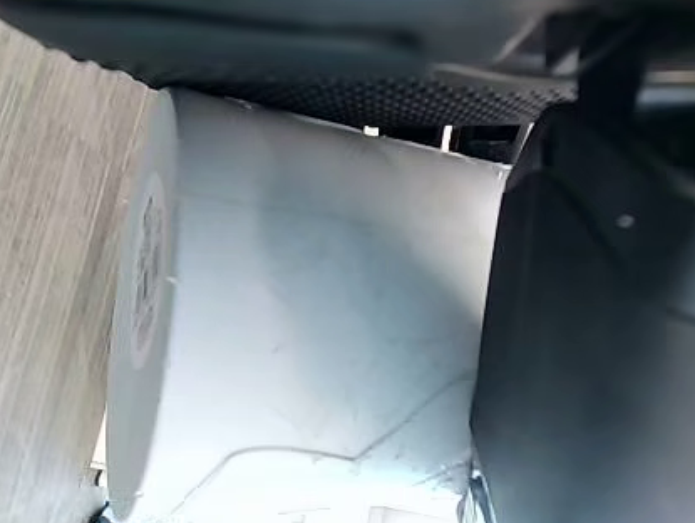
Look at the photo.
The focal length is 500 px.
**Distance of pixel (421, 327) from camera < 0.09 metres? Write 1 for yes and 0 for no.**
1

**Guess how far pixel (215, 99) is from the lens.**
Roughly 0.074 metres

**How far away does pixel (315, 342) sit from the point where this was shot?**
Roughly 0.070 metres

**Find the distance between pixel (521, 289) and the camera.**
Roughly 0.062 metres

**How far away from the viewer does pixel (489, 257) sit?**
Roughly 0.076 metres

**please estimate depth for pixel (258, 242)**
Roughly 0.070 metres

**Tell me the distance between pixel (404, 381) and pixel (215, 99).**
Roughly 0.049 metres

